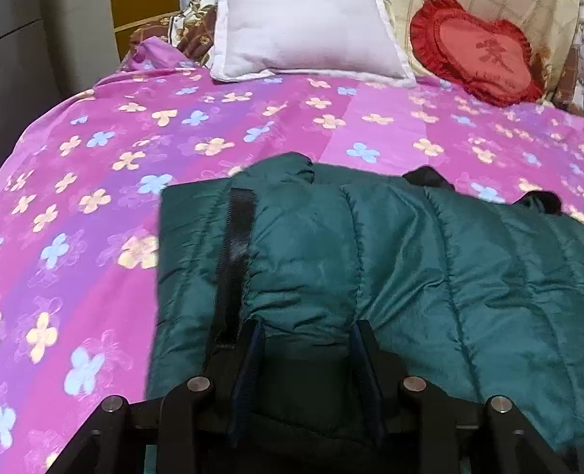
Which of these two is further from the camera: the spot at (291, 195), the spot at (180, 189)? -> the spot at (180, 189)
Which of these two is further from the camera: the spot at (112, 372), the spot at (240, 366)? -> the spot at (112, 372)
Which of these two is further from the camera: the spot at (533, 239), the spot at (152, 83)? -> the spot at (152, 83)
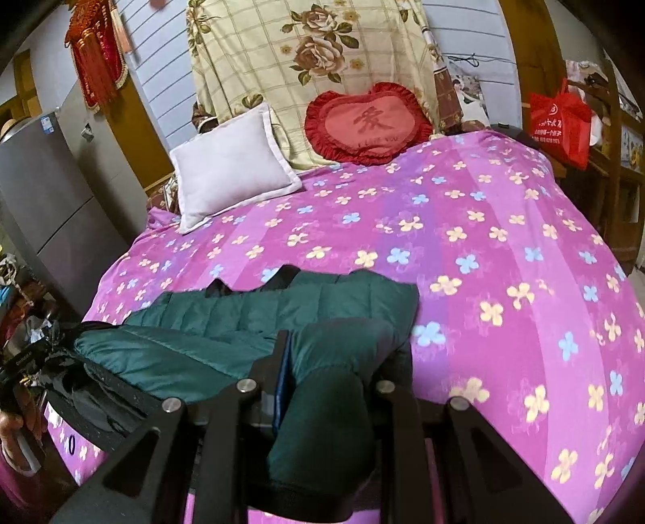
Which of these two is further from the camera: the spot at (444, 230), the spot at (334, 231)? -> the spot at (334, 231)
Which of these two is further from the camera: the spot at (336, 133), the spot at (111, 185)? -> the spot at (111, 185)
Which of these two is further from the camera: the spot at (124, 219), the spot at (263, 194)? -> the spot at (124, 219)
